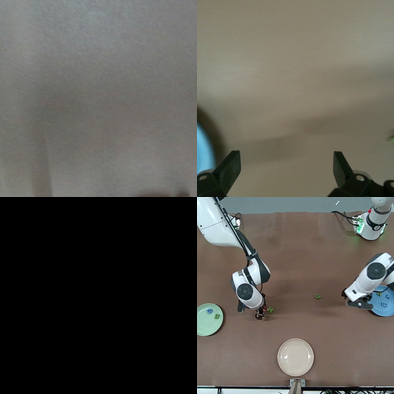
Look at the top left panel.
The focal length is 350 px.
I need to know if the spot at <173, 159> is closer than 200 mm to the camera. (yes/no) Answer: Yes.
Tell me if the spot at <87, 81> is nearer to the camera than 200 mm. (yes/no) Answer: Yes.
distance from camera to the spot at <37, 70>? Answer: Around 158 mm.
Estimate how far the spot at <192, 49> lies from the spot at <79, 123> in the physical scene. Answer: Around 60 mm.
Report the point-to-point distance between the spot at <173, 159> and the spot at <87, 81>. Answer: Around 52 mm.
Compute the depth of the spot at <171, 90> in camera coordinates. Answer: Around 151 mm.
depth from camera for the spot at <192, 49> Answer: Around 148 mm.
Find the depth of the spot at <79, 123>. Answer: Around 159 mm.
